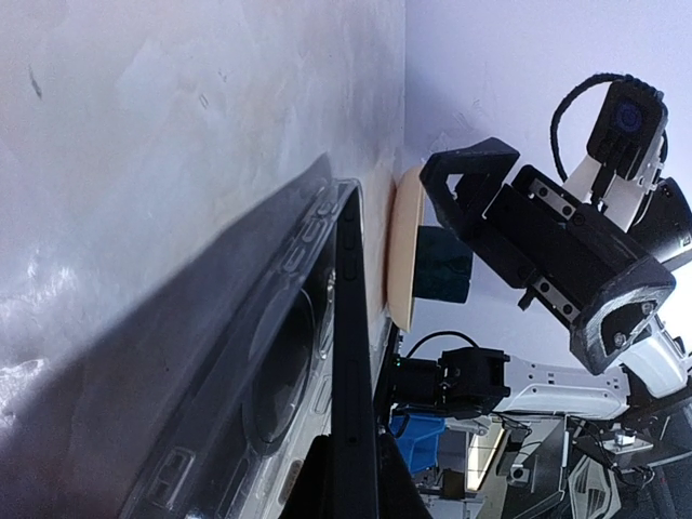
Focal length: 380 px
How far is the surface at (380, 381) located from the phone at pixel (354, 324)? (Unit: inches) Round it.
15 inches
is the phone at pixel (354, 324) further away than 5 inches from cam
no
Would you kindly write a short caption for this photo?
A sideways view of a robot workspace, with a slim dark object held up close and robot arms nearby.
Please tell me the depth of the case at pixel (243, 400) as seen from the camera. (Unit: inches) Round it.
3 inches
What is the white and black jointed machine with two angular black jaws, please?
A robot arm with a gripper
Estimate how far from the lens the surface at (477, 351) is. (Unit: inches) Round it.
18 inches
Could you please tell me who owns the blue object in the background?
The photo can't show that.
